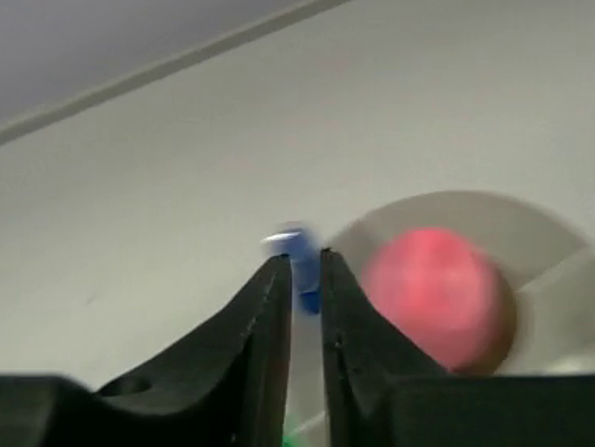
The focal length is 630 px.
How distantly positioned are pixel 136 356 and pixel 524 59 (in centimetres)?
33.6

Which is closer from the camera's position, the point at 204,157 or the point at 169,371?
the point at 169,371

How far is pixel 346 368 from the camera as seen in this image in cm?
8.2

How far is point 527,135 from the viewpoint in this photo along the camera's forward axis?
40.4 centimetres

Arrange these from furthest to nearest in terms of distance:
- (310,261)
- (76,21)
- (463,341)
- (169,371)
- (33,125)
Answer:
(33,125) → (76,21) → (310,261) → (463,341) → (169,371)

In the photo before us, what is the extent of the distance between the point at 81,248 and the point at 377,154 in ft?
0.738

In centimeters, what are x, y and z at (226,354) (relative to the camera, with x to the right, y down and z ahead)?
(-1.0, 1.8, 8.8)

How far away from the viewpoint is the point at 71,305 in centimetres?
43.5

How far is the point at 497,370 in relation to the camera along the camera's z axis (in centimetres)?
21.7

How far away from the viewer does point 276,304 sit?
112 millimetres

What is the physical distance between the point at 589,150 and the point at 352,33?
21.6 centimetres

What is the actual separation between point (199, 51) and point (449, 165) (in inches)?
10.51

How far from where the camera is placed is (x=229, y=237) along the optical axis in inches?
16.85

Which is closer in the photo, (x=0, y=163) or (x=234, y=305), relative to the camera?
(x=234, y=305)

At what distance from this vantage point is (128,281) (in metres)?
0.433

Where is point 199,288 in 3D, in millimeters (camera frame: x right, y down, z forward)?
(-63, 42, 413)

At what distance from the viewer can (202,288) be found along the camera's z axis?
41.2cm

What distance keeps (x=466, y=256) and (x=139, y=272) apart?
28.6 centimetres

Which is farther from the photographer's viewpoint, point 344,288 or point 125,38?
point 125,38

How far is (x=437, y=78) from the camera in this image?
0.454m

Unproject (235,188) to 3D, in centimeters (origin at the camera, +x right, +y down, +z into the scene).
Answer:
(-4.4, -2.5, 45.1)

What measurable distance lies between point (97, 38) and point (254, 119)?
17.2 cm

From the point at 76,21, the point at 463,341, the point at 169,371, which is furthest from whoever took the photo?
the point at 76,21
